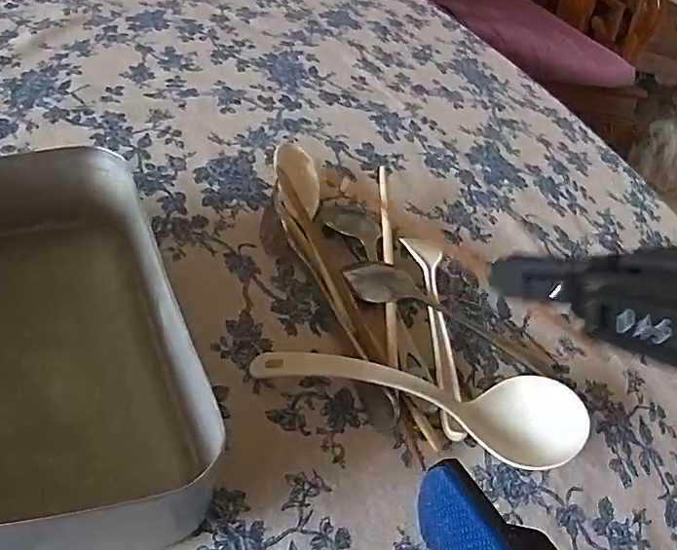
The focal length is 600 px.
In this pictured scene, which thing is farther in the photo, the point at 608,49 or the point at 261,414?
the point at 608,49

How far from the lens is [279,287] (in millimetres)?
334

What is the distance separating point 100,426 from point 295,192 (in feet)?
0.664

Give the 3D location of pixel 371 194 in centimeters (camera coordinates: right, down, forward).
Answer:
(2.4, -5.6, 42.2)

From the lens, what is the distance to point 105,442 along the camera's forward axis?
0.786 feet

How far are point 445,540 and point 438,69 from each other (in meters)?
0.594

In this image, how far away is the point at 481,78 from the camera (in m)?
0.639

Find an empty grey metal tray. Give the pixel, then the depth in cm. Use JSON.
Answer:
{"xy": [44, 341], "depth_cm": 26.8}

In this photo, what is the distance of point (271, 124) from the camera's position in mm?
463

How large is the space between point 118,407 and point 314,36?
49.5 centimetres

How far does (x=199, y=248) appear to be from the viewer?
0.341m

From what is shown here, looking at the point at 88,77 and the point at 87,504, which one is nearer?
the point at 87,504

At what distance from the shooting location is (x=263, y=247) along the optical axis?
355 millimetres

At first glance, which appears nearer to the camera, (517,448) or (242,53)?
(517,448)

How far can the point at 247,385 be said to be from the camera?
0.281 metres

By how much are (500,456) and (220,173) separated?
254mm

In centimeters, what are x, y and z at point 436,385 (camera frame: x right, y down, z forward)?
(5.2, 5.6, 30.5)

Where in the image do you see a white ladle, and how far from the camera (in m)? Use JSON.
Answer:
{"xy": [521, 419], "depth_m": 0.294}

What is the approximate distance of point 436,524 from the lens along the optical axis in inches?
4.49
